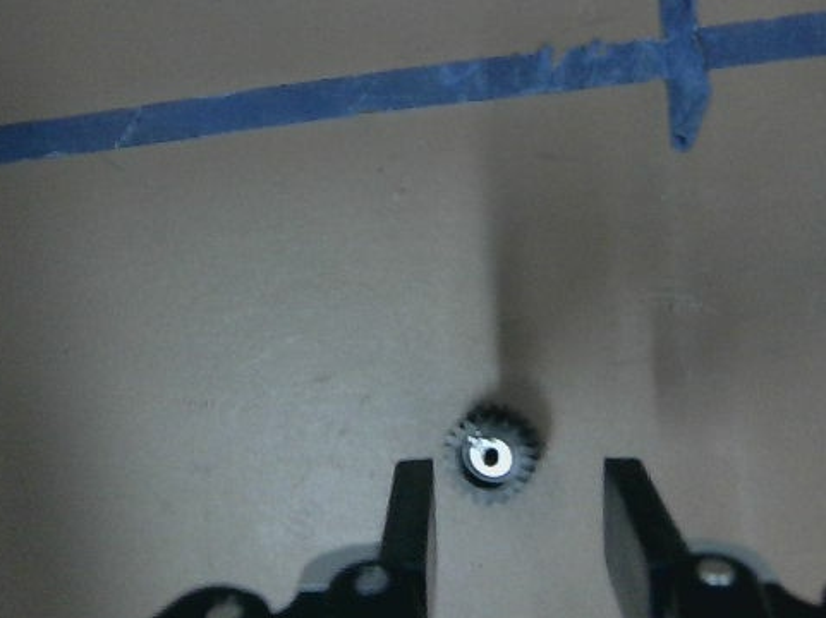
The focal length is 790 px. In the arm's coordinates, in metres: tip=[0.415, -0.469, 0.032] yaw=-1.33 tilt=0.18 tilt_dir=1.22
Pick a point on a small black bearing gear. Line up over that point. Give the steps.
Small black bearing gear: at (490, 455)
Going straight down, the gripper lands at: (529, 464)
Gap right in the image ≈ -0.010 m
Gap up in the image ≈ 0.001 m
Image right, in the arm's axes = (cos(yaw), sin(yaw)) = (cos(-1.33), sin(-1.33)) = (0.238, -0.971)
Image up, in the arm's axes = (-sin(yaw), cos(yaw)) = (0.971, 0.238)
Move = gap right × image right + gap up × image up = -0.010 × (0.238, -0.971) + 0.001 × (0.971, 0.238) = (-0.001, 0.010) m
Target = tip + move = (0.415, -0.469) + (-0.001, 0.010) = (0.414, -0.459) m
Distance to move = √((-0.001)² + 0.010²) = 0.010 m
Lined up already (within 0.02 m)? 0.010 < 0.02, so yes
